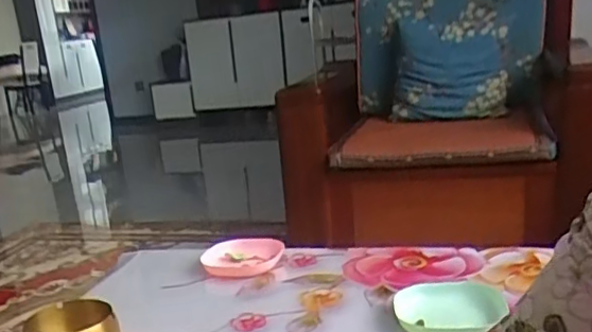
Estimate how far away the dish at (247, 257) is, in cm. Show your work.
Edge pixels: (199, 257), (283, 255)
True size ≈ 13.6 cm
Size in pixels = √((283 - 199)² + (257 - 255)²) = 84 px
Focal length ≈ 640 px
Depth = focal length × true size / size in pixels = 640 × 13.6 / 84 = 103.6 cm
